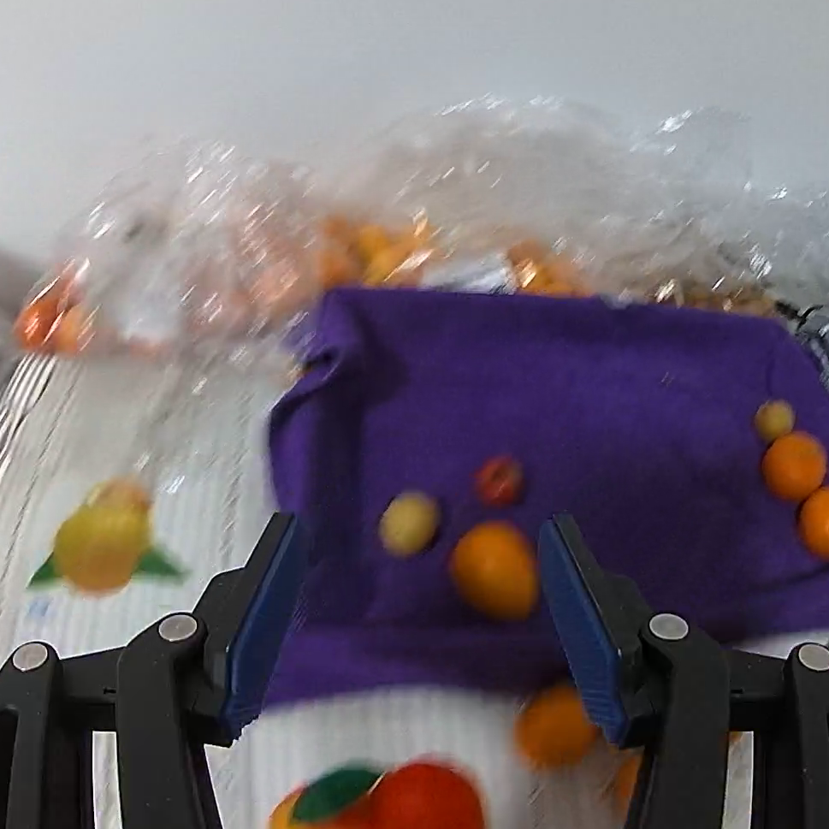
the pale yellow fruit at 408,521–the orange at 494,568 distance: 42 mm
the pale yellow fruit at 408,521 width: 26 mm
the small red fruit at 498,478 depth: 238 mm
